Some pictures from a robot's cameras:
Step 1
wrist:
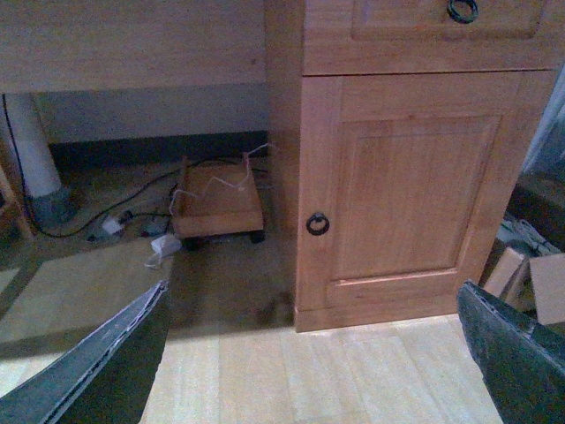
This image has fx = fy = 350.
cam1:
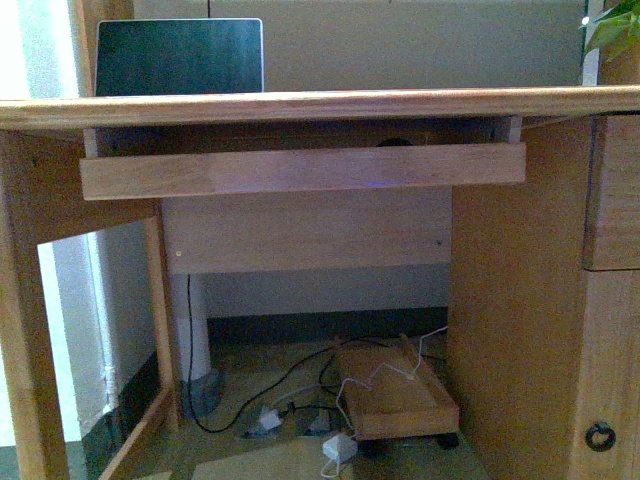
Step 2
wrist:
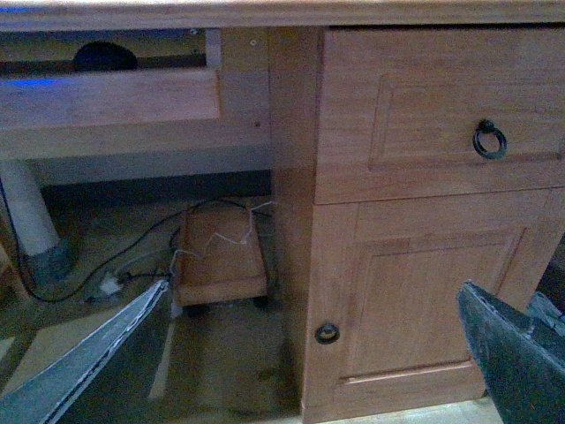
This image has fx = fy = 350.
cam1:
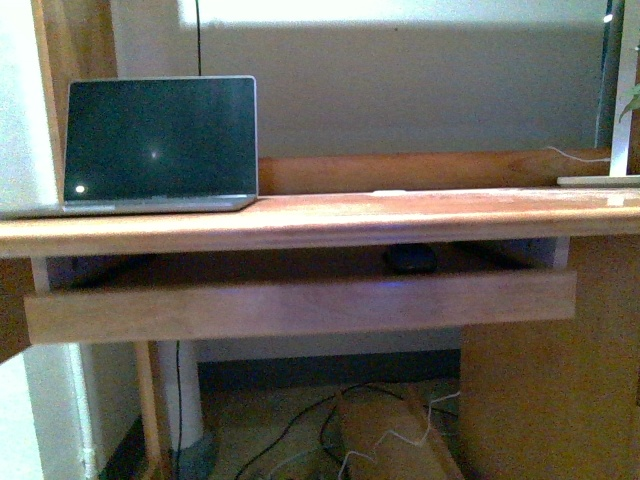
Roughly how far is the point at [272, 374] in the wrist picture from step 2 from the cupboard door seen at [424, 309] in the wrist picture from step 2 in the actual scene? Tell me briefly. Estimated: 41.4 centimeters.
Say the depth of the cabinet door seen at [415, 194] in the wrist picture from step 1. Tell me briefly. 61.6 centimeters.
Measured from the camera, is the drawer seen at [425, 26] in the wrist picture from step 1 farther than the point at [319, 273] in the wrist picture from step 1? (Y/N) N
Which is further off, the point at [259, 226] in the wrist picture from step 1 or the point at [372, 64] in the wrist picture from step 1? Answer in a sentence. I'd go with the point at [259, 226] in the wrist picture from step 1.
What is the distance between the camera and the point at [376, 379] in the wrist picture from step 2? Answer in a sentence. The point at [376, 379] in the wrist picture from step 2 sits about 66.1 centimeters away.
